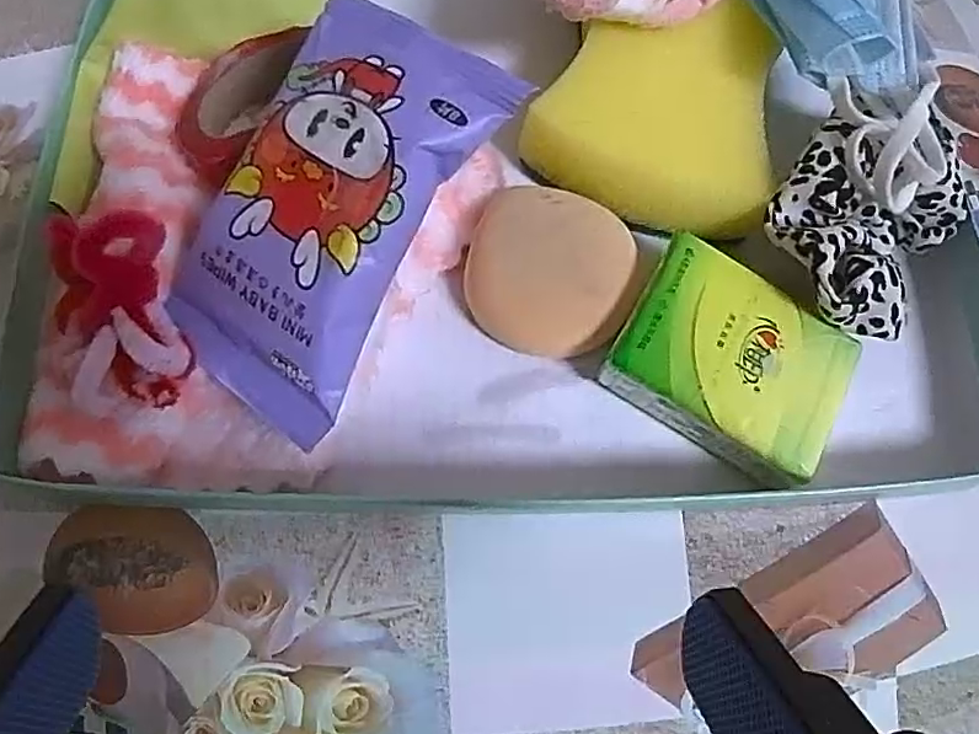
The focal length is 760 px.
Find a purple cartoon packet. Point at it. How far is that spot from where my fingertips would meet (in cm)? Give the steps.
Where the fingertips would meet: pixel (389, 582), depth ~ 12.9 cm
Purple cartoon packet: pixel (298, 250), depth ~ 17.3 cm
Forward = object depth - fingertip depth = 17.3 - 12.9 = 4.4 cm
Right of the fingertips ~ -2.1 cm
Down from the fingertips ~ -6.5 cm
Total distance = sqrt(forward**2 + right**2 + down**2) = sqrt(4.4**2 + (-2.1)**2 + (-6.5)**2) = 8.1 cm
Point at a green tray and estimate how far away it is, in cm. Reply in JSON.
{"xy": [961, 261], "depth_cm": 19.4}
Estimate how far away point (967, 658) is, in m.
0.172
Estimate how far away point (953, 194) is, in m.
0.183
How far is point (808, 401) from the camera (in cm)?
17.6
